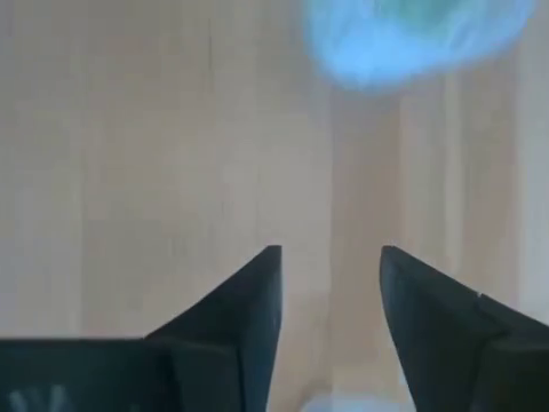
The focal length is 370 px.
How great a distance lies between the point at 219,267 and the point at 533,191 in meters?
0.243

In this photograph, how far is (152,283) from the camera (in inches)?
8.21

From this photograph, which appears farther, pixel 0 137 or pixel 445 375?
pixel 0 137

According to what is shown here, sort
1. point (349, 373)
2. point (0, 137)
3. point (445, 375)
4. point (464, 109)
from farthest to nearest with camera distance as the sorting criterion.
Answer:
point (464, 109), point (349, 373), point (0, 137), point (445, 375)

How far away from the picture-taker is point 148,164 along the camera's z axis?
213 mm

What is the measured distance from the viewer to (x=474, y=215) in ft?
0.851

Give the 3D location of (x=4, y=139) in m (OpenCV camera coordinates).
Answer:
(-0.140, -0.035, 0.197)

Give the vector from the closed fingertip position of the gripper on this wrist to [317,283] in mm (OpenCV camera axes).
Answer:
(11, 30, 121)

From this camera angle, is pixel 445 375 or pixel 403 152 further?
pixel 403 152

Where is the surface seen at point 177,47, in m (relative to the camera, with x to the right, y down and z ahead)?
(-0.057, -0.093, 0.219)

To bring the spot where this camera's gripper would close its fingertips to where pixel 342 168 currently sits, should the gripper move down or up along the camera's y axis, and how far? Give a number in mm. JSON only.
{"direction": "up", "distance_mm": 42}

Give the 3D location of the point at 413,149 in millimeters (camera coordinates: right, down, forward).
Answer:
(97, -39, 252)

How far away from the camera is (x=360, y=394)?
0.753 feet

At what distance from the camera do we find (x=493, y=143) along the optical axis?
26.8 cm

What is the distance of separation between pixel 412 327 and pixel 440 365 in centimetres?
1.2

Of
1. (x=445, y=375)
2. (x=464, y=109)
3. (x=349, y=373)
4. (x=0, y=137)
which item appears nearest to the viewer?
(x=445, y=375)

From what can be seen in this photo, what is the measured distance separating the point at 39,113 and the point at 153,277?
10.7 centimetres

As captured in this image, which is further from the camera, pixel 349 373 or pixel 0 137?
pixel 349 373

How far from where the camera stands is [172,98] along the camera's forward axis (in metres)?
0.218

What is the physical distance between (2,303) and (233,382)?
18.3 cm

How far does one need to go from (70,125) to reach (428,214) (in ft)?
0.746

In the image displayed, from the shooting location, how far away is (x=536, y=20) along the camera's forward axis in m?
0.286

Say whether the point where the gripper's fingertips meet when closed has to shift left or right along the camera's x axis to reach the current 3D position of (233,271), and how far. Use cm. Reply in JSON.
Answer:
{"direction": "left", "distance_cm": 3.9}

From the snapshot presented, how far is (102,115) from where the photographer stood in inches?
8.21

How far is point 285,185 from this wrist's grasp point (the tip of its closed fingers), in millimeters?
126

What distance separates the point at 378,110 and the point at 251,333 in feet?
0.684

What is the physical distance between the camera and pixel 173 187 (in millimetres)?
215
